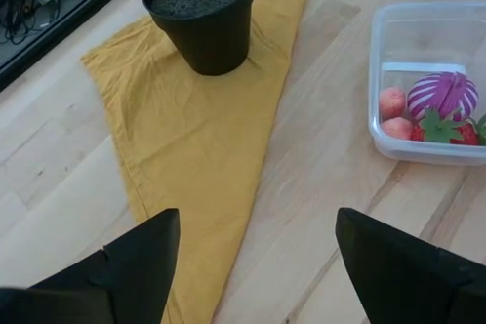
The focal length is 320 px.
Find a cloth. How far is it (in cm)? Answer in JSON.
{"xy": [191, 119], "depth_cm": 36.2}
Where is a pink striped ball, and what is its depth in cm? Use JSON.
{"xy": [442, 92], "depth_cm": 27.3}
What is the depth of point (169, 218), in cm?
9.6
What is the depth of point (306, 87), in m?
0.35
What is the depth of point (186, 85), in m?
0.39
